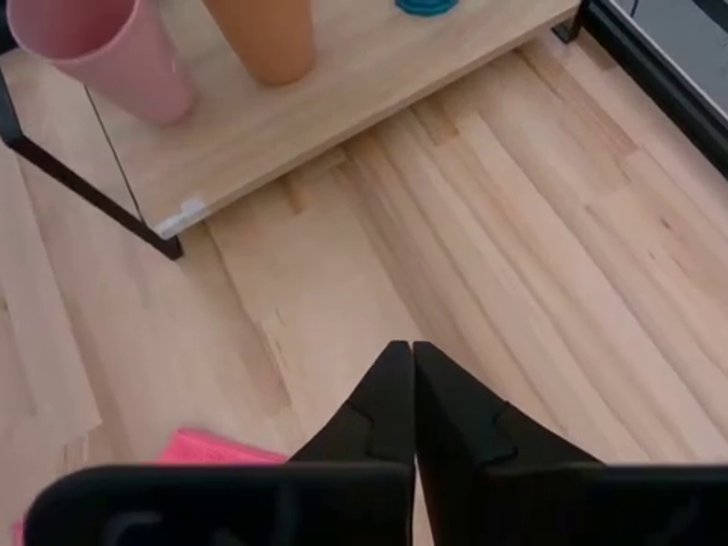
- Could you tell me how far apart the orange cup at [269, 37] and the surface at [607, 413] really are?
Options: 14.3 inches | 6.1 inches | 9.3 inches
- 14.3 inches
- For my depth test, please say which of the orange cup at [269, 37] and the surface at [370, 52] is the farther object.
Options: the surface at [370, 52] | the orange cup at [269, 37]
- the surface at [370, 52]
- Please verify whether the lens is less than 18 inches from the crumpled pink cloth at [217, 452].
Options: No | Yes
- Yes
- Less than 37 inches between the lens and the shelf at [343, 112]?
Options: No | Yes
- Yes
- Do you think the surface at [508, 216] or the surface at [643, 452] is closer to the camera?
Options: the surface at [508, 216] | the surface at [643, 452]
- the surface at [643, 452]
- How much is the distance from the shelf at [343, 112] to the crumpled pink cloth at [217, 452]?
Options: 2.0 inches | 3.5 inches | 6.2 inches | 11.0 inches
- 11.0 inches
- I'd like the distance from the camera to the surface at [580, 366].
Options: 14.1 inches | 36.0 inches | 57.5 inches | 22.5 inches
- 14.1 inches
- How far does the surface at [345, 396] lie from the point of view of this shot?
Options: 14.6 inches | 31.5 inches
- 14.6 inches
